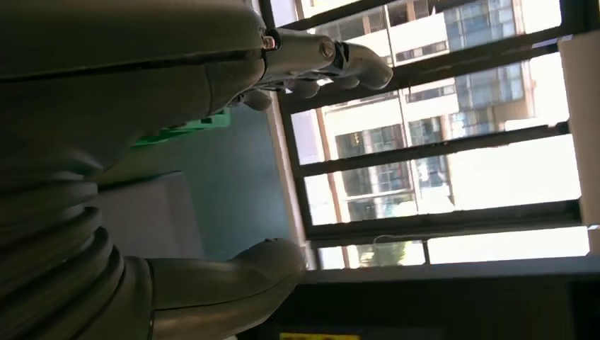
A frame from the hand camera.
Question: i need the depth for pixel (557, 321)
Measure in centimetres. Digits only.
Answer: 29.6

